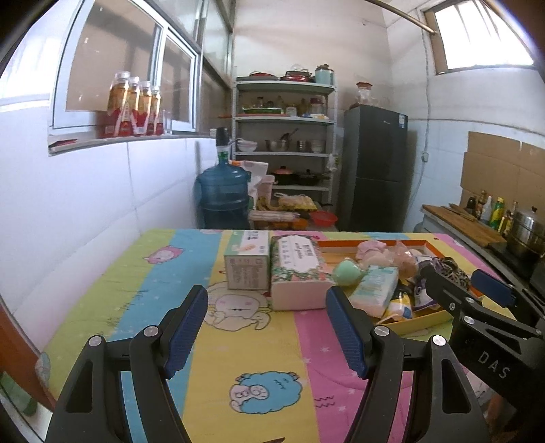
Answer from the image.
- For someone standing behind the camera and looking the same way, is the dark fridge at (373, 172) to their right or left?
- Right
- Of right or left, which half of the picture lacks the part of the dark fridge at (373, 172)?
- Left
